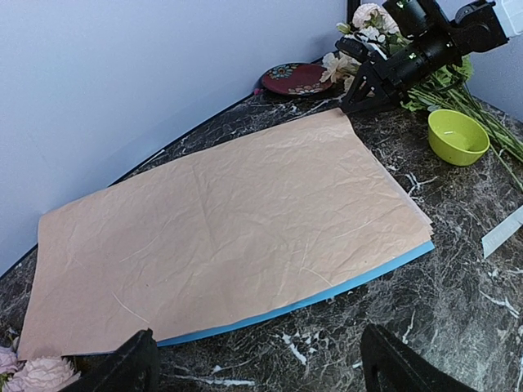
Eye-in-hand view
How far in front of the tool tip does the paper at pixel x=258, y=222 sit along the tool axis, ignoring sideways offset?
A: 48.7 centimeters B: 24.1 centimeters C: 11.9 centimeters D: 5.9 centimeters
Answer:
B: 24.1 centimeters
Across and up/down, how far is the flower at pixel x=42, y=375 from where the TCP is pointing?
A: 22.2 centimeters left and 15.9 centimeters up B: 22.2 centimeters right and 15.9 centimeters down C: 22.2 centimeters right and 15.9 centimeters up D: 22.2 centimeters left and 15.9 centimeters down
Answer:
D: 22.2 centimeters left and 15.9 centimeters down
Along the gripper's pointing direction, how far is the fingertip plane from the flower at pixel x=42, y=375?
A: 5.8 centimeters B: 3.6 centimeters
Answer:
B: 3.6 centimeters
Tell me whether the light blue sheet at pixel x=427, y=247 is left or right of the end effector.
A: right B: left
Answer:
A: right
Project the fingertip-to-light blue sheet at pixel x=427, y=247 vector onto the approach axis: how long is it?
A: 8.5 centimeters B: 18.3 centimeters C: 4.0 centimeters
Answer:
B: 18.3 centimeters
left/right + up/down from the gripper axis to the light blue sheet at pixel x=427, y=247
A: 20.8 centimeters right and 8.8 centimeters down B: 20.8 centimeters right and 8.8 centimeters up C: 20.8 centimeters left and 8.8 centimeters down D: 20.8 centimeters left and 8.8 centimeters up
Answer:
A: 20.8 centimeters right and 8.8 centimeters down
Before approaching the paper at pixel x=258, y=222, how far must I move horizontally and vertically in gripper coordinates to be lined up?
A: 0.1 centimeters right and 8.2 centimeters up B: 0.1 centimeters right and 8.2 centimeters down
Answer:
B: 0.1 centimeters right and 8.2 centimeters down
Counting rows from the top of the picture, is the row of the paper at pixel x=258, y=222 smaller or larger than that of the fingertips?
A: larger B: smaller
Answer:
B: smaller
